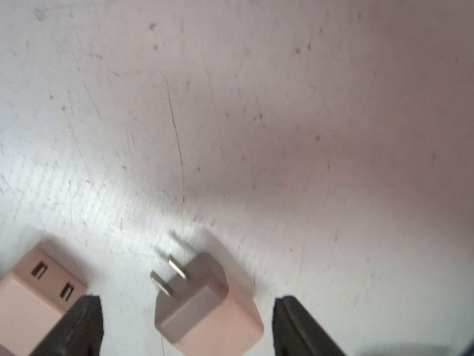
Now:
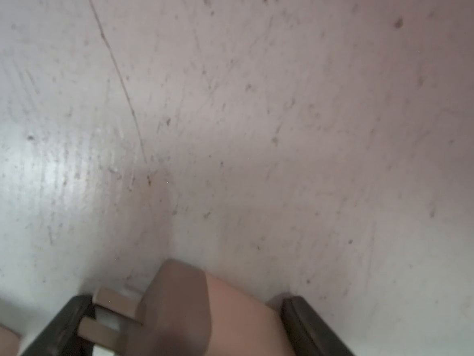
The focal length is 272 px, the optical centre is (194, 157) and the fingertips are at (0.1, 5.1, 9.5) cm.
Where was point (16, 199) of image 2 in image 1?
[107, 200]
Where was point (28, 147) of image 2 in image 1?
[121, 172]
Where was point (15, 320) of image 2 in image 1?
[85, 276]
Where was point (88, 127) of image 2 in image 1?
[156, 166]
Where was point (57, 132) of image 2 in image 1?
[139, 166]
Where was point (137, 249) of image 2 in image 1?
[172, 237]
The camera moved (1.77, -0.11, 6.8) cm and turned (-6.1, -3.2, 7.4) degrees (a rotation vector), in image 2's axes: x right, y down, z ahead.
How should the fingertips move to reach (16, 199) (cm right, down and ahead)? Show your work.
Match in image 1: (107, 200)
Lens distortion: small
Corrected for the turn = (107, 200) rotated by (6.1, 3.2, -7.4) degrees = (129, 180)
Shift in x = 129 − 16 = 113 px
Pixels from centre = 129 − 194 = -65 px
Depth = (focal length × move right − pixels from centre × move ahead) ÷ shift = (272 × 1.77 − (-65) × 6.8) ÷ 113 = (481.44 − (-442)) ÷ 113 = 923.44 ÷ 113 = 8.2 cm
Right of the camera = (x − centre x) × depth ÷ focal length = (16 − 194) × 8.2 ÷ 272 = -5.4 cm
Down from the camera = (y − centre y) × depth ÷ focal length = (199 − 157) × 8.2 ÷ 272 = 1.3 cm
Offset = (right, down, depth) − fingertips = (-5.4, 1.3, 8.2) − (0.1, 5.1, 9.5) = (-5.5, -3.8, -1.3) cm
Between the fingers? no
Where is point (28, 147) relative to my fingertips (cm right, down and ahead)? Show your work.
Match in image 1: (121, 172)
Lens distortion: small
Corrected for the turn = (121, 172) rotated by (6.1, 3.2, -7.4) degrees = (138, 151)
Shift in x = 138 − 28 = 110 px
Pixels from centre = 138 − 194 = -56 px
Depth = (focal length × move right − pixels from centre × move ahead) ÷ shift = (272 × 1.77 − (-56) × 6.8) ÷ 110 = (481.44 − (-380.8)) ÷ 110 = 862.24 ÷ 110 = 7.8 cm
Right of the camera = (x − centre x) × depth ÷ focal length = (28 − 194) × 7.8 ÷ 272 = -4.8 cm
Down from the camera = (y − centre y) × depth ÷ focal length = (147 − 157) × 7.8 ÷ 272 = -0.3 cm
Offset = (right, down, depth) − fingertips = (-4.8, -0.3, 7.8) − (0.1, 5.1, 9.5) = (-4.9, -5.4, -1.7) cm
Between the fingers? no
